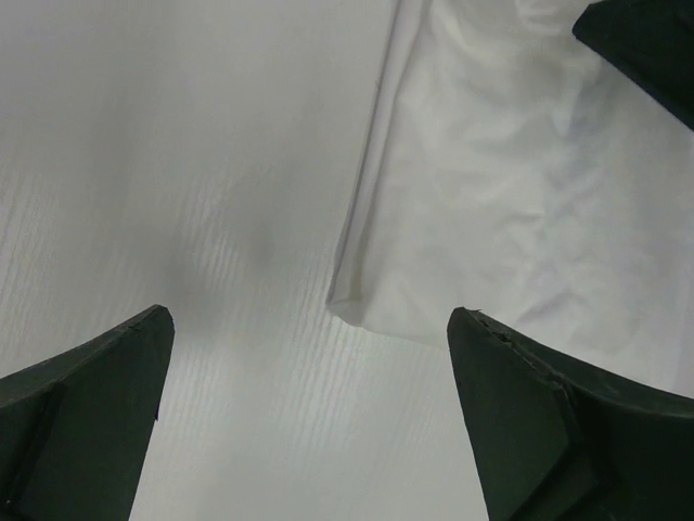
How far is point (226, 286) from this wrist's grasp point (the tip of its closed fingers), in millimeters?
76

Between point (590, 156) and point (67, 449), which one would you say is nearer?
point (67, 449)

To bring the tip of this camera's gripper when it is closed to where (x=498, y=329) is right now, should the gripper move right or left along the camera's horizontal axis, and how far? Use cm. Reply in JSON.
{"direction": "right", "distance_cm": 4.8}

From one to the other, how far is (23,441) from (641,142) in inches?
13.53

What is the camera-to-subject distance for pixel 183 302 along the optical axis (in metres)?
0.203

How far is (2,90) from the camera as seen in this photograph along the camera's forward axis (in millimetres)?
168

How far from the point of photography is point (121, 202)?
189mm

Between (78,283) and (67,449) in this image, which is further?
(78,283)

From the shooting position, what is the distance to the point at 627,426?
0.219 feet

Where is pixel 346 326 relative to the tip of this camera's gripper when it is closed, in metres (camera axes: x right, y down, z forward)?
(0.009, 0.014, 0.087)

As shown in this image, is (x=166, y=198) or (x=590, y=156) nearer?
(x=166, y=198)

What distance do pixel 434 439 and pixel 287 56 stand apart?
214 mm

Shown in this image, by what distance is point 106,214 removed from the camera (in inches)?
7.36

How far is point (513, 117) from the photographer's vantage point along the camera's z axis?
26.0cm

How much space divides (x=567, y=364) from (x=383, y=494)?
0.634ft

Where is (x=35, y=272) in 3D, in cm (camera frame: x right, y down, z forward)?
(-12.4, 0.5, 17.9)

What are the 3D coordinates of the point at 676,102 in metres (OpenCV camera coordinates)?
(0.122, -0.059, 0.178)

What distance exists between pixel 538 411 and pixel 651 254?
11.15 inches

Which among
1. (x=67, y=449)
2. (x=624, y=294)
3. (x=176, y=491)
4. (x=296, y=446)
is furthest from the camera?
(x=624, y=294)

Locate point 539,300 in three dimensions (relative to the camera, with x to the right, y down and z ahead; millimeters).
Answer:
(111, 23, 275)

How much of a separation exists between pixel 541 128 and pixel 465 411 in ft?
0.632

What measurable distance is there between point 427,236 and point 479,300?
0.048 metres

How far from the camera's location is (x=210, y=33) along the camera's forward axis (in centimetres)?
19.5

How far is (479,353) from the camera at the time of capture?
12.3 cm

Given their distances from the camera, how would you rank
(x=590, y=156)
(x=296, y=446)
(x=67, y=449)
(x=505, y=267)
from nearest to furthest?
1. (x=67, y=449)
2. (x=296, y=446)
3. (x=505, y=267)
4. (x=590, y=156)

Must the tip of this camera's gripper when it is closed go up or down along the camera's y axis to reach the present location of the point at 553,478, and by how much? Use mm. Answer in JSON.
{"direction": "down", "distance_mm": 21}

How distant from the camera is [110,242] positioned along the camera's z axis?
18.9cm
